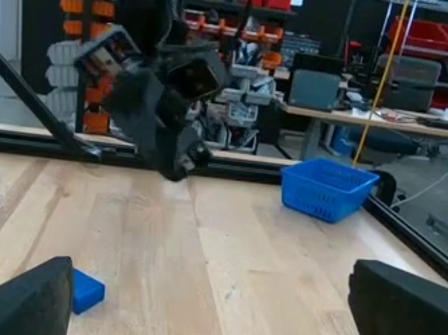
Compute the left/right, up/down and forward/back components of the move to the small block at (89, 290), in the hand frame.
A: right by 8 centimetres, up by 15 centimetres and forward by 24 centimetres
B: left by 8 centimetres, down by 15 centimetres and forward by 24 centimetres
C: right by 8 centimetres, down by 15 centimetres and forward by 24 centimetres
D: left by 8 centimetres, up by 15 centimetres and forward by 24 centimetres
B

